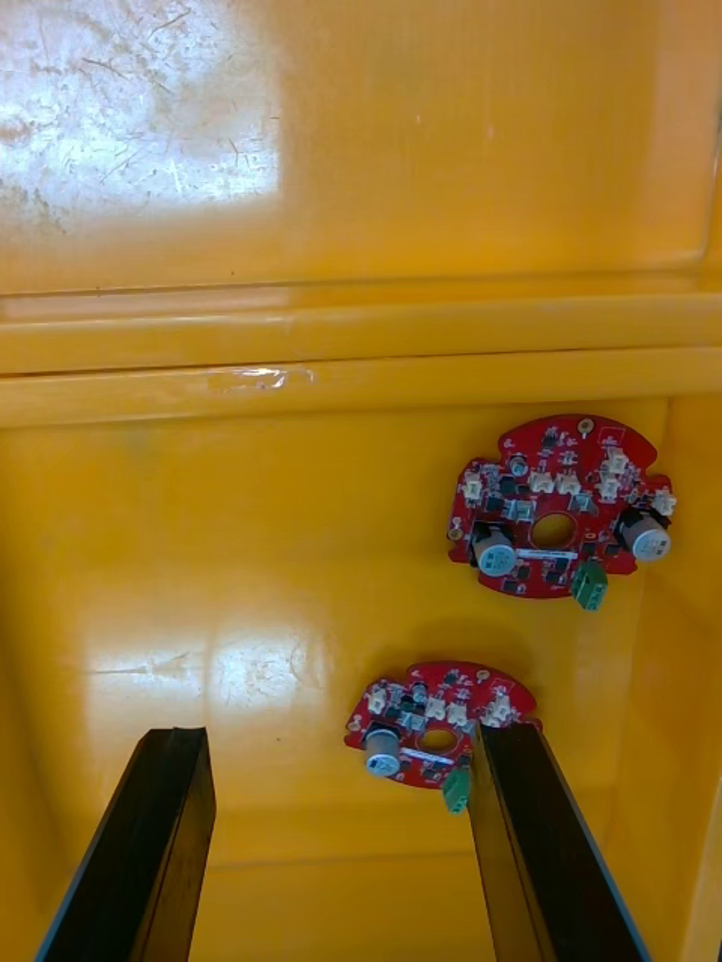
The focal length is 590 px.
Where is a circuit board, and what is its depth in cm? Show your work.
Position in the image: (587, 475)
Edge pixels: (453, 541), (646, 474)
Apparent size = √((646 − 453)² + (541 − 474)²) = 204 px
Physical size ≈ 8.4 cm
Depth = focal length × physical size / apparent size = 590 × 8.4 / 204 = 24.3 cm
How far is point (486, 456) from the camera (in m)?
0.248
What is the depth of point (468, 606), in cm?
27.5
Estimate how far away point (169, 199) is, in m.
0.216
